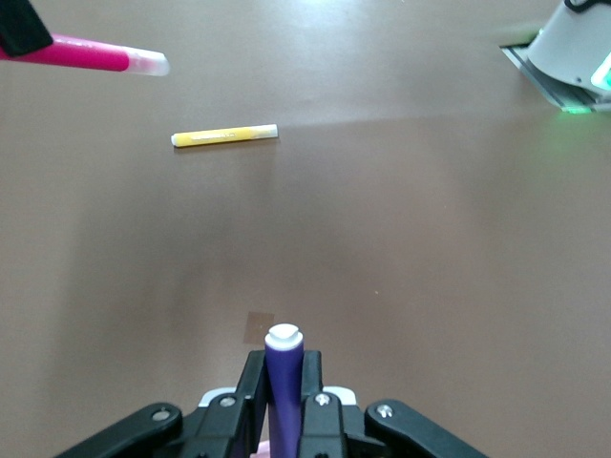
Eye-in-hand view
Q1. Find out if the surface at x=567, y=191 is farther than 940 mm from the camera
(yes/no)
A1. no

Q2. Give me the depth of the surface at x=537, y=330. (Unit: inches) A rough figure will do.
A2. That's 13 in.

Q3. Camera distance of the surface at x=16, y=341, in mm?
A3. It's roughly 316 mm from the lens.

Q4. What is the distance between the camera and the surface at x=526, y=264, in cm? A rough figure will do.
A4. 38 cm, roughly.

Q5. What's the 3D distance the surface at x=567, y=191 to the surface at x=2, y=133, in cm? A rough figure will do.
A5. Looks like 72 cm.

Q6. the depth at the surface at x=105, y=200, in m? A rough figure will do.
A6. 0.41 m, roughly.

